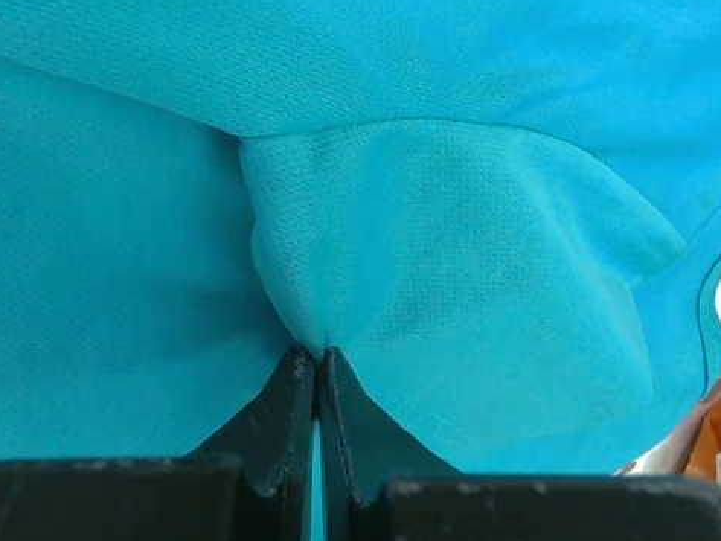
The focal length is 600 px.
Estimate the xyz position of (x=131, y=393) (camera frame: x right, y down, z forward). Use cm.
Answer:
(-5.8, 3.1, 14.7)

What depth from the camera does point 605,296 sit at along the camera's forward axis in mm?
191

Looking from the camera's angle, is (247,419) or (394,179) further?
(394,179)

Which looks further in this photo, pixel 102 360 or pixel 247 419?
pixel 102 360

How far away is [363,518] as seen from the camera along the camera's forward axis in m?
0.044

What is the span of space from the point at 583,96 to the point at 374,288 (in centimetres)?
7.9

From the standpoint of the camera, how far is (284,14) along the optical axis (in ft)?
0.385

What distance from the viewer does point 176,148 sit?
0.417 feet

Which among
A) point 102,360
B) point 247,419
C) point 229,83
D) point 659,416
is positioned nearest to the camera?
point 247,419

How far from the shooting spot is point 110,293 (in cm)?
13.4

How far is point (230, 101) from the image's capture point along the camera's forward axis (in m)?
0.119

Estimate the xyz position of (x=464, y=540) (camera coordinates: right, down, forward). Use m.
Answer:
(0.005, 0.014, 0.031)

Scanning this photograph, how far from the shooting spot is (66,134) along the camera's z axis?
11.6 cm

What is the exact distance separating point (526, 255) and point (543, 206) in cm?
1.4

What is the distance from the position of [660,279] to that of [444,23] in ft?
0.465

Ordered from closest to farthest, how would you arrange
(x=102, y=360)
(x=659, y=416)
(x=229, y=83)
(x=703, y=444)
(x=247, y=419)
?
(x=247, y=419) → (x=229, y=83) → (x=102, y=360) → (x=659, y=416) → (x=703, y=444)

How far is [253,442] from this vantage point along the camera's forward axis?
0.278 feet

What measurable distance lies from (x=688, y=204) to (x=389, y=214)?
124 mm

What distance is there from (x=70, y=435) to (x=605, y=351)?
6.19 inches

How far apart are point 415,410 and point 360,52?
108 millimetres

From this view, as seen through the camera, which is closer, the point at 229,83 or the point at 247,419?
the point at 247,419

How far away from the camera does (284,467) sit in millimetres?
76

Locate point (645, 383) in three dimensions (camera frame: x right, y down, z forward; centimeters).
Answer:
(9.6, 3.8, 20.6)
